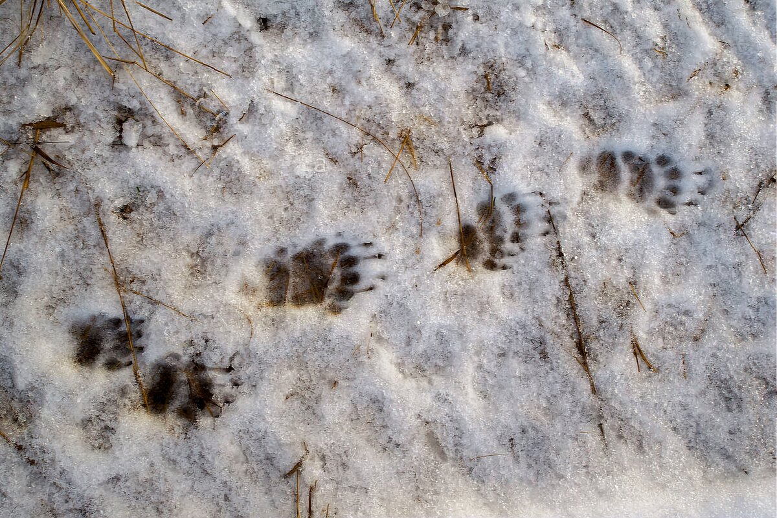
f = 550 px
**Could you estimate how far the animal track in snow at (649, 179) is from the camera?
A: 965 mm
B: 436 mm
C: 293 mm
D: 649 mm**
C: 293 mm

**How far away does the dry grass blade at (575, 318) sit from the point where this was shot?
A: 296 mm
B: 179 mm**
A: 296 mm

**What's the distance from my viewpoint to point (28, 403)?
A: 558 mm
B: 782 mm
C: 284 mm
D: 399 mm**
C: 284 mm

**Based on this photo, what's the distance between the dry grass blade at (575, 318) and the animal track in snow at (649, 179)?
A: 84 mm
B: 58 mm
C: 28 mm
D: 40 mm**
A: 84 mm

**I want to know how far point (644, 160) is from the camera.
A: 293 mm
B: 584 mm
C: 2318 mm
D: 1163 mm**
A: 293 mm

